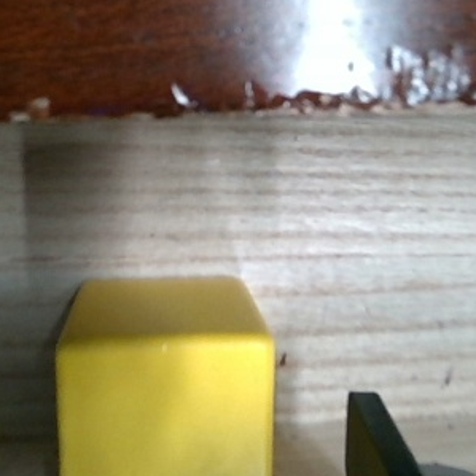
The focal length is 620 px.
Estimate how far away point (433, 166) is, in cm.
18.8
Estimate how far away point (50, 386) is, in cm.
18.2
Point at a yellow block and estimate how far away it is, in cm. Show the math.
Pixel: (164, 362)
Edge pixels: (58, 412), (273, 407)
Size in the image = sqrt((273 - 58)^2 + (412 - 407)^2) = 215 px
Real size ≈ 4.9 cm
Distance from the camera = focal length * real size / size in the image = 620 * 4.9 / 215 = 14.1 cm
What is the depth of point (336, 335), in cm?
19.1
